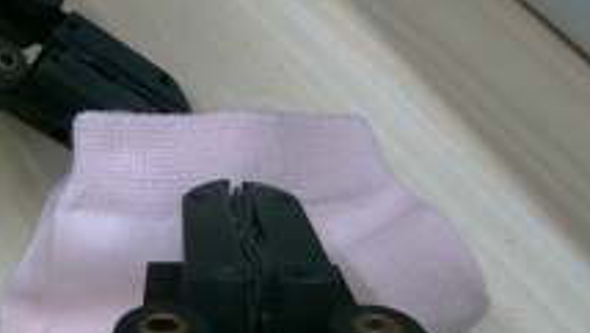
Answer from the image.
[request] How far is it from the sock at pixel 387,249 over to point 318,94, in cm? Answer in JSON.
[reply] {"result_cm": 8.3}
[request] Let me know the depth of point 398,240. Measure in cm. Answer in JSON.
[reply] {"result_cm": 10.7}
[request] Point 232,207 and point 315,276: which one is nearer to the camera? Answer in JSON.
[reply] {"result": "point 315,276"}
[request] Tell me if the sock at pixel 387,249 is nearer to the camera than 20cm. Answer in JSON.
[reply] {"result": true}
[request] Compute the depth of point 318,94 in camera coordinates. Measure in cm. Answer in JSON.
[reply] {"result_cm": 18.1}
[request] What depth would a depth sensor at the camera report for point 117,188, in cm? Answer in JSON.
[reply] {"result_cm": 9.3}
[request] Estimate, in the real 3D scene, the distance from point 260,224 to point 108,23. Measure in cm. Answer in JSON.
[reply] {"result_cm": 13.0}
